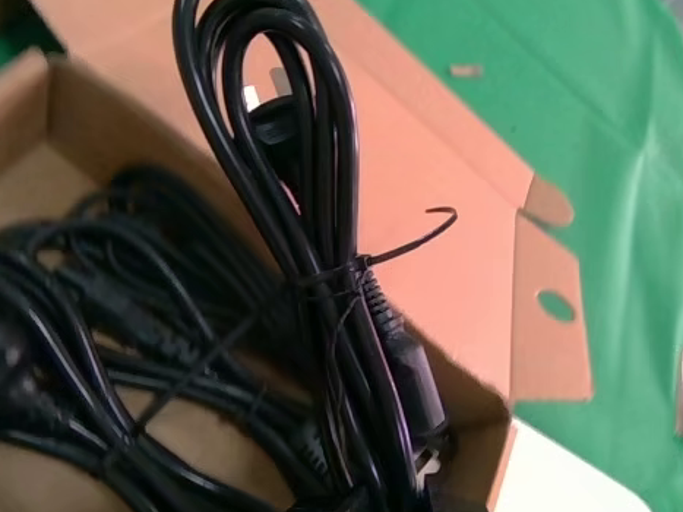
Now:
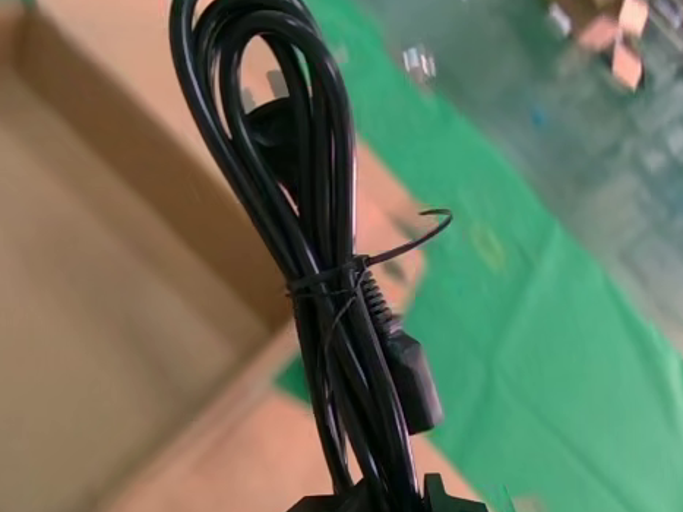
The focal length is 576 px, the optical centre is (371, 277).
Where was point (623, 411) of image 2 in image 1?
[569, 9]
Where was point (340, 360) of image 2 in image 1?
moved
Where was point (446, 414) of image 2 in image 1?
out of view
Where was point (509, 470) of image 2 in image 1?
[445, 37]
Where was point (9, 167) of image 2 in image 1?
out of view
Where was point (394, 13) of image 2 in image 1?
out of view
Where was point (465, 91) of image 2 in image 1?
out of view
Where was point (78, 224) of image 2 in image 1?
out of view
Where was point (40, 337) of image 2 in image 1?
out of view
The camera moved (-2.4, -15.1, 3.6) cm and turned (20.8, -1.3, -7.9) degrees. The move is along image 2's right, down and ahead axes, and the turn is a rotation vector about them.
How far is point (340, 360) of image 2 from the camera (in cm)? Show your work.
Match in image 1: it moved, so can't triangulate
Estimated depth ~ 13.9 cm
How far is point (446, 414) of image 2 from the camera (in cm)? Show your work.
Match in image 1: out of view, so can't triangulate
Estimated depth ~ 41.9 cm
